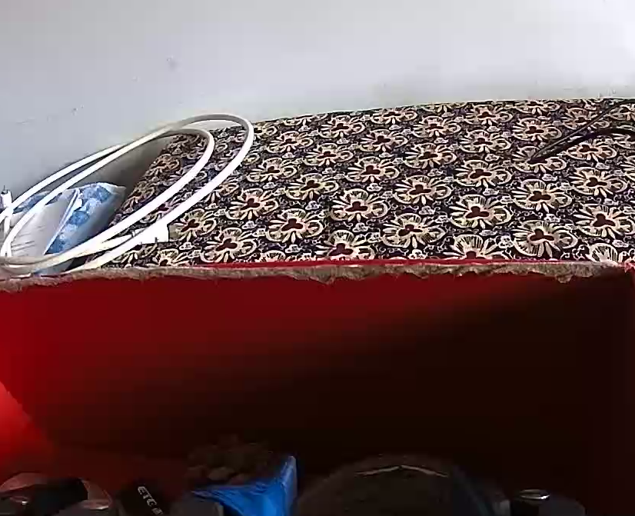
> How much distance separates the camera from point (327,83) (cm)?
55
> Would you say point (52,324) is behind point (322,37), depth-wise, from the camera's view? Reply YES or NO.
NO
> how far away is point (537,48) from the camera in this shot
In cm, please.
48
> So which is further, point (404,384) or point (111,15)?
point (111,15)
